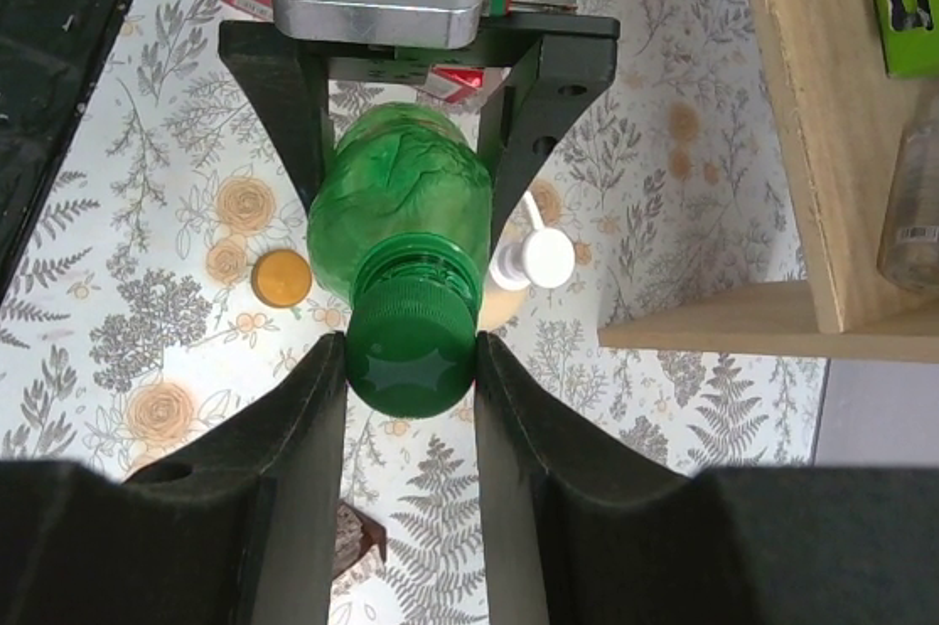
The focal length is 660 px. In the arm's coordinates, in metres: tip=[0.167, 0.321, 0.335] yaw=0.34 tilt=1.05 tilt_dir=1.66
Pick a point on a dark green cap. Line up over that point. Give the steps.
Dark green cap: pixel (415, 332)
Where the gripper would land: (412, 348)
Gap right in the picture ~ -0.006 m
Gap up in the picture ~ 0.003 m
Picture right, in the arm's axes = (cos(yaw), sin(yaw)) = (cos(0.34), sin(0.34)) = (0.943, 0.333)
Picture up, in the arm's axes = (-sin(yaw), cos(yaw)) = (-0.333, 0.943)
Move = gap right * picture right + gap up * picture up = -0.006 * (0.943, 0.333) + 0.003 * (-0.333, 0.943) = (-0.007, 0.001) m
Goal = tip + move = (0.167, 0.321) + (-0.007, 0.001) = (0.160, 0.322) m
Length of the move = sqrt((-0.007)**2 + 0.001**2) = 0.007 m
Lined up before the move (within 0.02 m)? 0.007 < 0.02, so yes
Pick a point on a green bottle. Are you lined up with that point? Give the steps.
Green bottle: pixel (393, 197)
Where the gripper would land: (412, 348)
Gap right in the picture ~ 0.005 m (measured parallel to the ground, though from here the point appears left of the landing spot)
Gap up in the picture ~ 0.041 m
Picture right, in the arm's axes = (cos(yaw), sin(yaw)) = (cos(0.34), sin(0.34)) = (0.943, 0.333)
Picture up, in the arm's axes = (-sin(yaw), cos(yaw)) = (-0.333, 0.943)
Move = gap right * picture right + gap up * picture up = 0.005 * (0.943, 0.333) + 0.041 * (-0.333, 0.943) = (-0.009, 0.040) m
Goal = tip + move = (0.167, 0.321) + (-0.009, 0.040) = (0.158, 0.361) m
Length of the move = sqrt((-0.009)**2 + 0.040**2) = 0.041 m
Lined up (within 0.02 m)? 0.041 >= 0.02, so no
